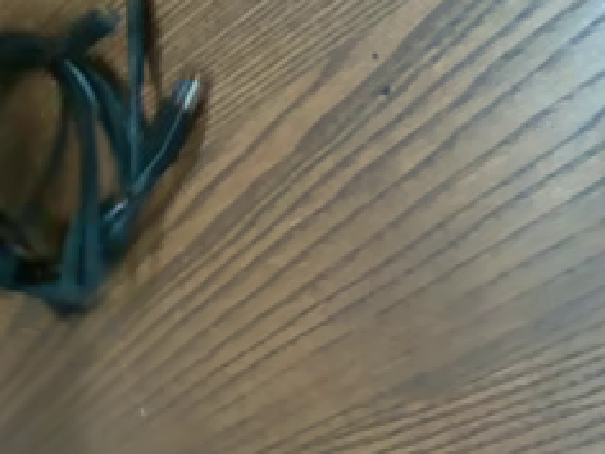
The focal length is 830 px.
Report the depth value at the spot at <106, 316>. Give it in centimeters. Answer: approximately 37.4 cm
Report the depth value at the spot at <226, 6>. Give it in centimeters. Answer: approximately 30.6 cm
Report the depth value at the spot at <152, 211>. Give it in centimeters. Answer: approximately 34.6 cm
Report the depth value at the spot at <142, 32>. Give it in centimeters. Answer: approximately 33.1 cm
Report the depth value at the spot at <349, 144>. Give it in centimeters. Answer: approximately 28.9 cm
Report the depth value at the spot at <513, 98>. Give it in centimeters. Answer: approximately 25.5 cm
